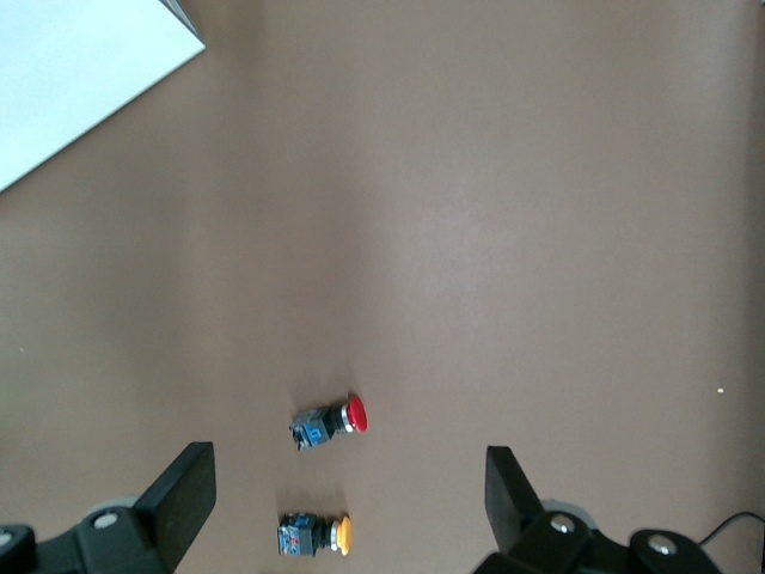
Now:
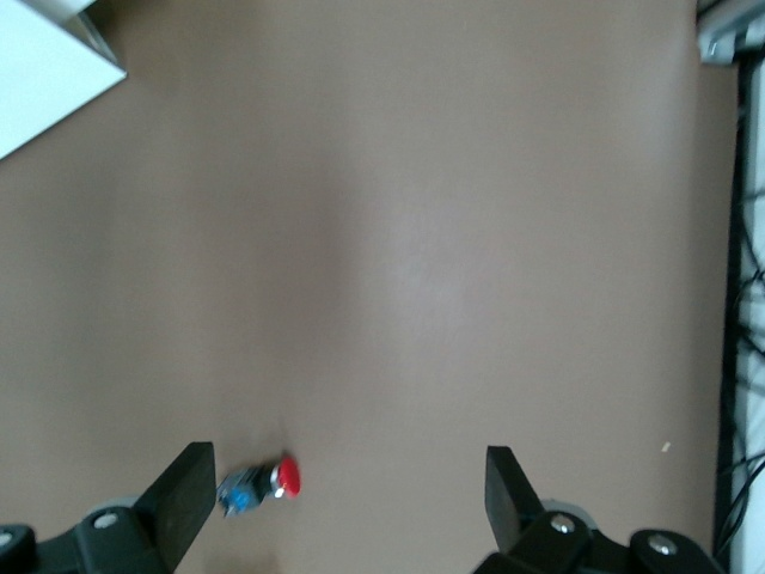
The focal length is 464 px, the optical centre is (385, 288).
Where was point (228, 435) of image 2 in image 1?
[299, 378]
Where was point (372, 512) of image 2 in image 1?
[432, 450]
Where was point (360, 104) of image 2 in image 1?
[419, 63]
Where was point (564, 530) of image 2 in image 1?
on the gripper
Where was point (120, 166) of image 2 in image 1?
[199, 129]
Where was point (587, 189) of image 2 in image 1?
[640, 137]
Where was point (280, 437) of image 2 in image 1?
[347, 377]
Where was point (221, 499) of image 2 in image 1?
[295, 433]
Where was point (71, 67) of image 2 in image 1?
[161, 36]
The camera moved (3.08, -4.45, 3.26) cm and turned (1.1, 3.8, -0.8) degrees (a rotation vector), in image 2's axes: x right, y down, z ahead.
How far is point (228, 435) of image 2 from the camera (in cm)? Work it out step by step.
Same point in image 1: (299, 378)
Lens distortion: small
Corrected for the turn = (299, 378) rotated by (-1.1, -3.8, 0.8) degrees = (265, 387)
Shift in y = 387 - 435 = -48 px
Pixels from centre = 387 - 288 = 99 px
Depth = (focal length × move down - pixels from centre × move ahead) / shift = (464 × (-4.45) - 99 × 3.26) / (-48) = (-2064.8 - 322.74) / (-48) = -2387.54 / (-48) = 49.7 cm
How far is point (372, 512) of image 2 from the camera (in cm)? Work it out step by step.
Same point in image 1: (432, 450)
Lens distortion: small
Corrected for the turn = (432, 450) rotated by (-1.1, -3.8, 0.8) degrees = (399, 460)
Shift in y = 460 - 512 = -52 px
Pixels from centre = 460 - 288 = 172 px
Depth = (focal length × move down - pixels from centre × move ahead) / shift = (464 × (-4.45) - 172 × 3.26) / (-52) = (-2064.8 - 560.72) / (-52) = -2625.52 / (-52) = 50.5 cm
